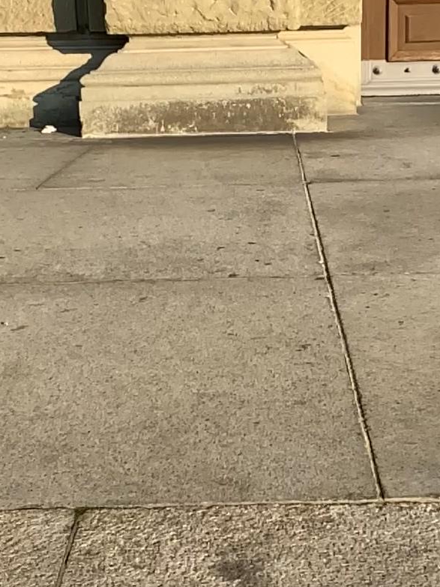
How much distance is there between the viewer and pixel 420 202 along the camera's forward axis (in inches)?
156

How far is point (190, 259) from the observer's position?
11.0 ft

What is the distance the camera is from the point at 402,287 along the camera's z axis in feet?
9.85

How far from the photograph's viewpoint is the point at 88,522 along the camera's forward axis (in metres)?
1.81

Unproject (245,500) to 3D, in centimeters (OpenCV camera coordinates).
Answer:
(4, 32, 187)

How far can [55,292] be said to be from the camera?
306 cm

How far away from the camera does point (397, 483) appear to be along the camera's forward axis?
6.24 feet

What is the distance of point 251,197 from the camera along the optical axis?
4148 mm

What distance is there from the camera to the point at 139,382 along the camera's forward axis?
240 centimetres

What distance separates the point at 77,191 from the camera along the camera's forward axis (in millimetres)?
4351
